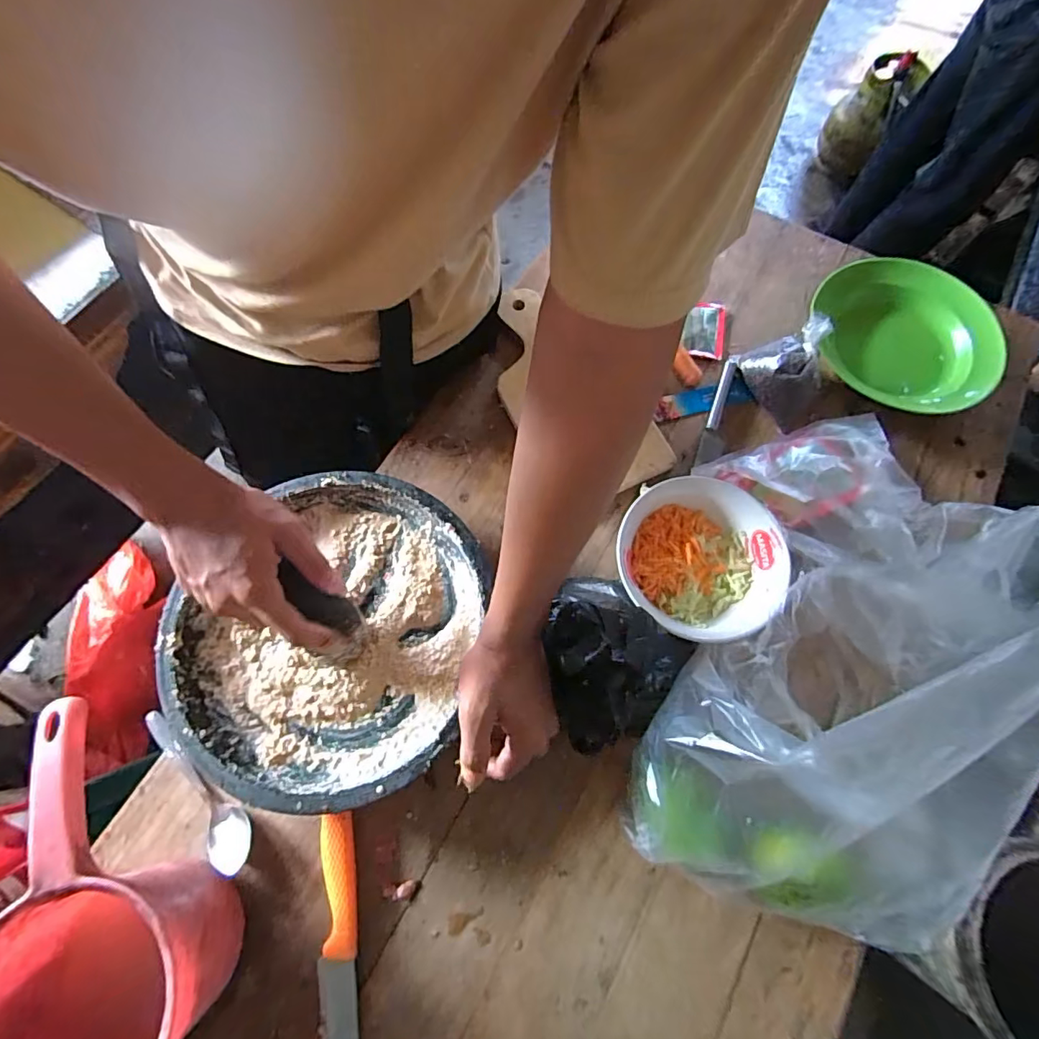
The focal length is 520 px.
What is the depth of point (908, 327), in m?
0.575
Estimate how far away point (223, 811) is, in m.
0.440
